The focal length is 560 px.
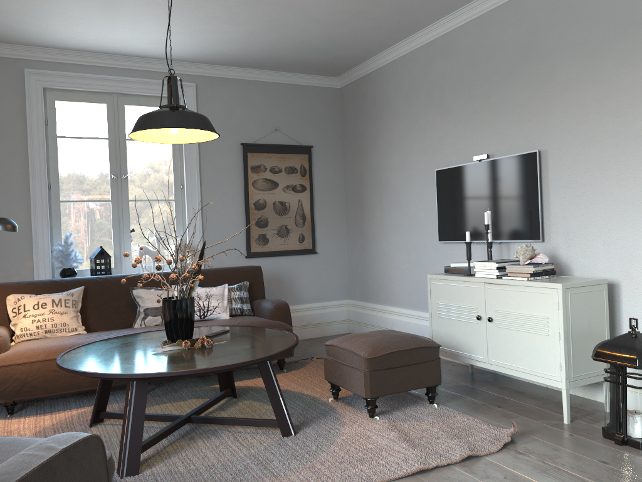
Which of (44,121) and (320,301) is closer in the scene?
(44,121)

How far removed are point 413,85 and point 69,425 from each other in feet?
12.2

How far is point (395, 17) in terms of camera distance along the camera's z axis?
4328 millimetres

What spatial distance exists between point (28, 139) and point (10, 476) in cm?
395

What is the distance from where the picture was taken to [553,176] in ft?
11.9

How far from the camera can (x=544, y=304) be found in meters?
3.09

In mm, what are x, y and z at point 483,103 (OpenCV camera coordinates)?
(1211, -1001, 4154)

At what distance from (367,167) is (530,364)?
2902mm

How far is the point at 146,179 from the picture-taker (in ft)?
16.9

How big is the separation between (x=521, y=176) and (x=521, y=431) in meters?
1.72

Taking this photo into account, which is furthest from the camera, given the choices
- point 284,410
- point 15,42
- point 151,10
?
point 15,42

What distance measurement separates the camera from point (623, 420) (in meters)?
2.68

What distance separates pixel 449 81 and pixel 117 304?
317 cm

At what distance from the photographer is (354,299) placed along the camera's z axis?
234 inches

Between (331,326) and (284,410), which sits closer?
(284,410)

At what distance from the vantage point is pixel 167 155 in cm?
523

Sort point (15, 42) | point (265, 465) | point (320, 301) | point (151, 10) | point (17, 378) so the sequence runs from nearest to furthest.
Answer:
point (265, 465) < point (17, 378) < point (151, 10) < point (15, 42) < point (320, 301)

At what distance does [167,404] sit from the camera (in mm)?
3628

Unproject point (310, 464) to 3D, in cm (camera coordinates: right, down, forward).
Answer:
(-5, 106, 260)

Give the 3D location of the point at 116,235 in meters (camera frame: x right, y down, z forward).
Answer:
(-1.84, -0.02, 5.01)

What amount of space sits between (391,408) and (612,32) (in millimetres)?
2546

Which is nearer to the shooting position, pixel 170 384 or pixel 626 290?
pixel 626 290

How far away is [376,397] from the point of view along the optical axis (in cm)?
312
